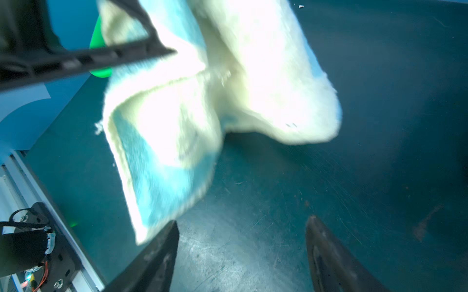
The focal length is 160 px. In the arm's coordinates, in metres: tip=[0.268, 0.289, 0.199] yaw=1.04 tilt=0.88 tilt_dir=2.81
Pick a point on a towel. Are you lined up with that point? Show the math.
Towel: pixel (184, 111)
Going straight down, the gripper lands at: (261, 216)
Gap right in the image ≈ -0.038 m
Gap up in the image ≈ 0.076 m
Image right, in the arm's axes = (cos(yaw), sin(yaw)) = (cos(1.04), sin(1.04)) = (0.506, 0.862)
Image up, in the arm's axes = (-sin(yaw), cos(yaw)) = (-0.862, 0.506)
Move = gap right × image right + gap up × image up = -0.038 × (0.506, 0.862) + 0.076 × (-0.862, 0.506) = (-0.085, 0.006) m
New position = tip + move = (0.268, 0.289) + (-0.085, 0.006) = (0.183, 0.295) m
Distance to move = √((-0.085)² + 0.006²) = 0.085 m
Lined up (within 0.02 m)? 0.085 ≥ 0.02, so no
